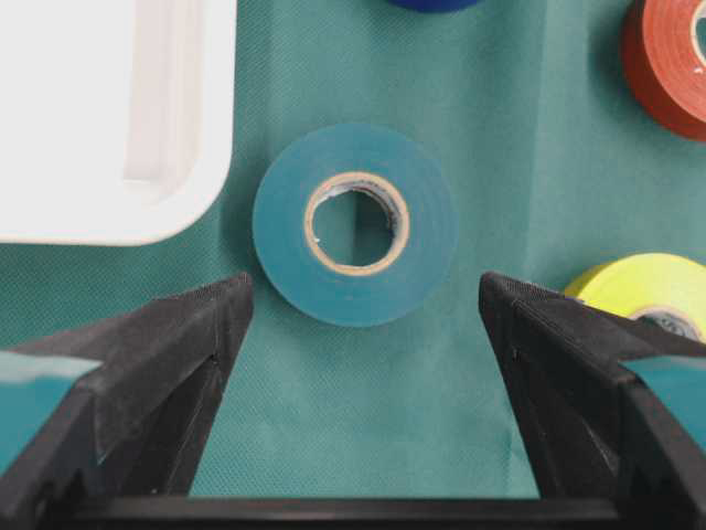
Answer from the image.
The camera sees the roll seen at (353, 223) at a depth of 26.4 centimeters.
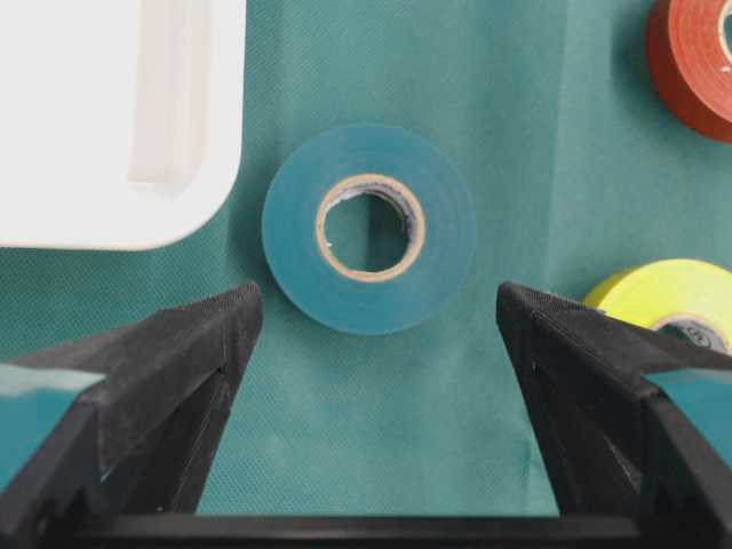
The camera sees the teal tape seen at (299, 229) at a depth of 24.3 centimeters.
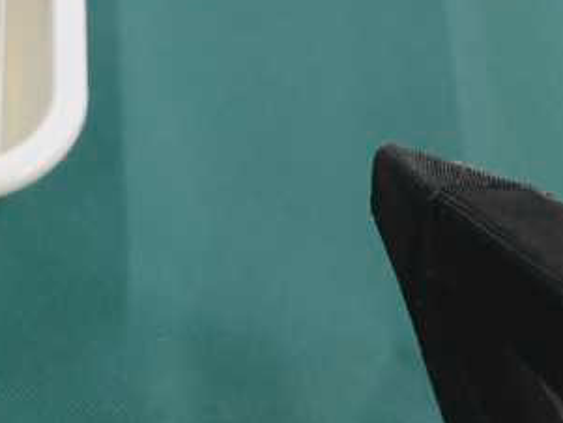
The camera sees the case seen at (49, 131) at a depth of 30.6 centimeters.
